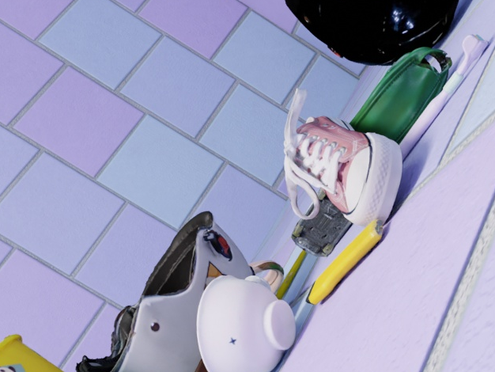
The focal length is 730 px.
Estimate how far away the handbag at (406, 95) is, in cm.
82.2
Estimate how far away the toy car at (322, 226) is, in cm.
85.2
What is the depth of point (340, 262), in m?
0.66
